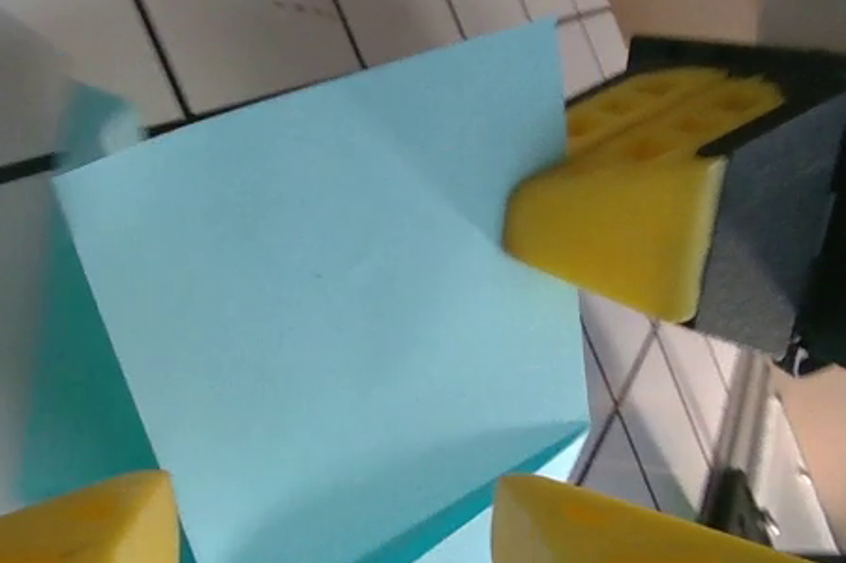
measured fingertip distance to the paper at 338,359	50 millimeters
